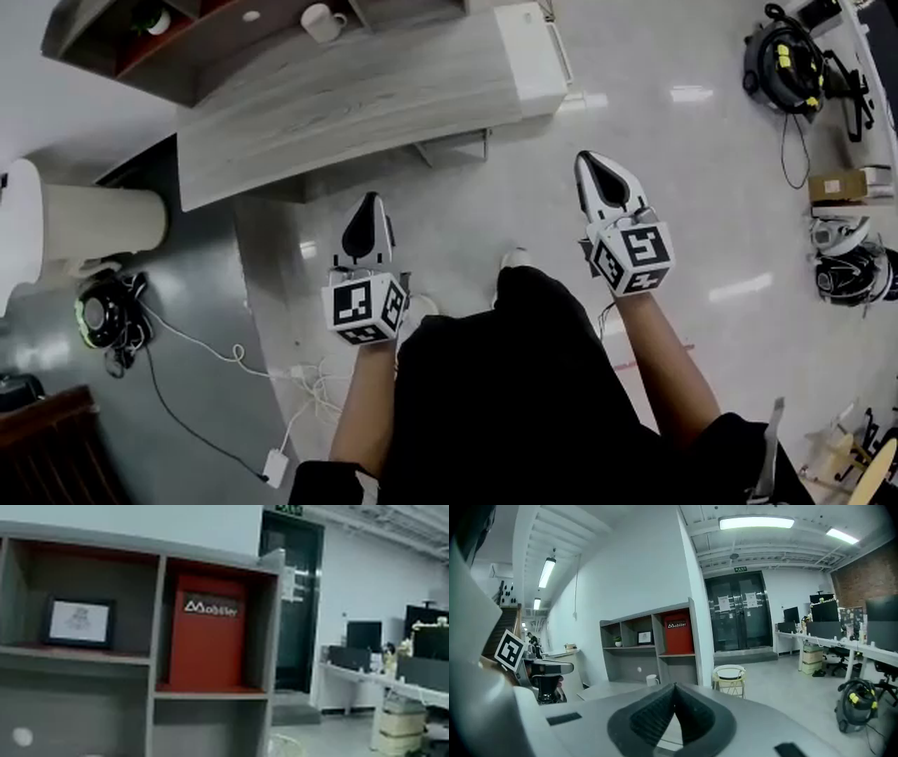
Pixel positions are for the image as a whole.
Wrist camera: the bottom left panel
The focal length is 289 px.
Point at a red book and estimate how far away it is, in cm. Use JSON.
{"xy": [208, 634], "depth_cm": 67.7}
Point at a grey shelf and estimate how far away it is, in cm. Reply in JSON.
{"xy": [16, 690], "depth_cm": 55.3}
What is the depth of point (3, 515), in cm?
52.9
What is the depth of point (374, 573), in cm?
425.9
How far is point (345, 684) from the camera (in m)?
3.97
